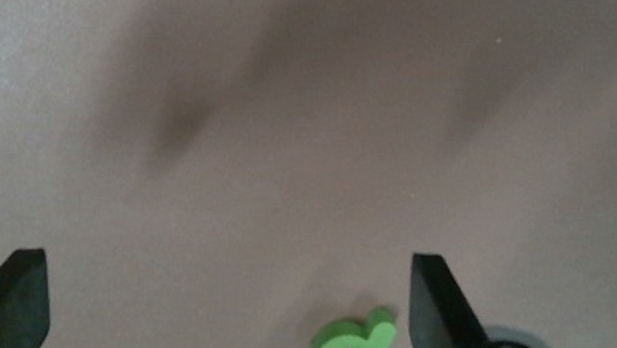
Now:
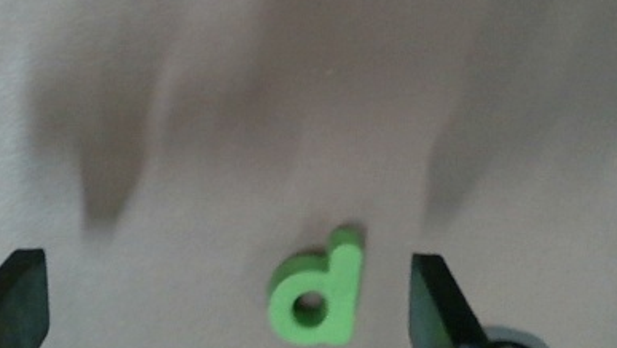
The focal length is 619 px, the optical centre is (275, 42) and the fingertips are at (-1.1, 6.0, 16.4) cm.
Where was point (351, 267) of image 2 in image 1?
[386, 339]
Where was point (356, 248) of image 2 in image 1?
[392, 325]
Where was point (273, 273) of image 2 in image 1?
[320, 330]
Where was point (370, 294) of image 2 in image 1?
out of view
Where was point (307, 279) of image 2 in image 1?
[349, 341]
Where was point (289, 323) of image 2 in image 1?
out of view
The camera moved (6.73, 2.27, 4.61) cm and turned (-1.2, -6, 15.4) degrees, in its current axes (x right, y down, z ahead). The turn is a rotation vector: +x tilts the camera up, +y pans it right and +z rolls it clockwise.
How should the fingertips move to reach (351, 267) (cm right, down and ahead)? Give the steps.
Match in image 1: (386, 339)
Lens distortion: small
Without the rotation = (386, 339) rotated by (1.2, 6, -15.4) degrees = (528, 283)
Parallax in x = 528 − 351 = 177 px
Pixels from centre = 528 − 275 = 253 px
Depth = (focal length × move right − pixels from centre × move ahead) / parallax = (619 × 6.73 − 253 × 4.61) / 177 = (4165.87 − 1166.33) / 177 = 2999.54 / 177 = 16.9 cm
Right of the camera = (x − centre x) × depth / focal length = (351 − 275) × 16.9 / 619 = 2.1 cm
Down from the camera = (y − centre y) × depth / focal length = (267 − 42) × 16.9 / 619 = 6.1 cm
Offset = (right, down, depth) − fingertips = (2.1, 6.1, 16.9) − (-1.1, 6.0, 16.4) = (3.2, 0.1, 0.5) cm
Would the fingertips close on that exact spot? maybe
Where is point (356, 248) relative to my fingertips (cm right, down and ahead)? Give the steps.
Match in image 1: (392, 325)
Lens distortion: small
Without the rotation = (392, 325) rotated by (1.2, 6, -15.4) degrees = (530, 268)
Parallax in x = 530 − 356 = 174 px
Pixels from centre = 530 − 275 = 255 px
Depth = (focal length × move right − pixels from centre × move ahead) / parallax = (619 × 6.73 − 255 × 4.61) / 174 = (4165.87 − 1175.55) / 174 = 2990.32 / 174 = 17.2 cm
Right of the camera = (x − centre x) × depth / focal length = (356 − 275) × 17.2 / 619 = 2.3 cm
Down from the camera = (y − centre y) × depth / focal length = (248 − 42) × 17.2 / 619 = 5.7 cm
Offset = (right, down, depth) − fingertips = (2.3, 5.7, 17.2) − (-1.1, 6.0, 16.4) = (3.4, -0.3, 0.8) cm
Would the fingertips close on that exact spot? maybe
